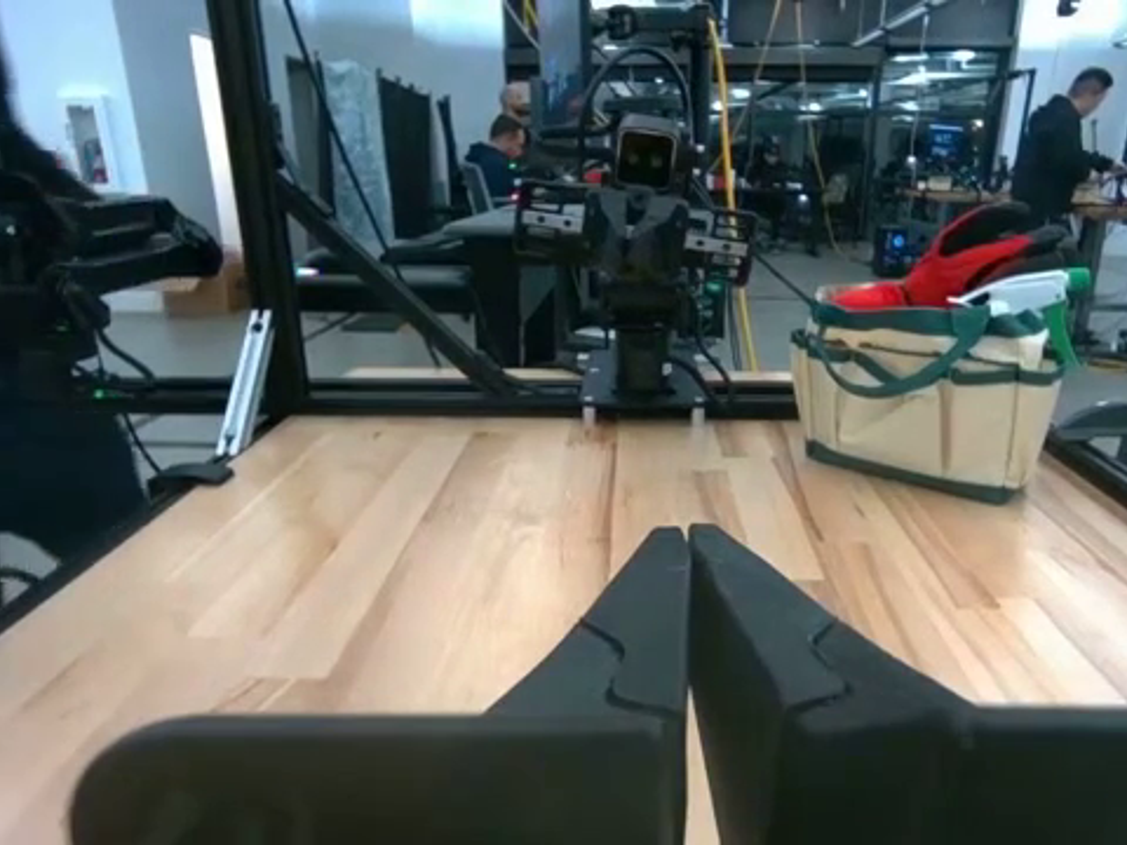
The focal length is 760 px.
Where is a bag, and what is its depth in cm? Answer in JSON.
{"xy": [926, 383], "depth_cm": 55.8}
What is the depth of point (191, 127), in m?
5.41
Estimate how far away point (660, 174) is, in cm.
58.9
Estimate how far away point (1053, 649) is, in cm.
40.2
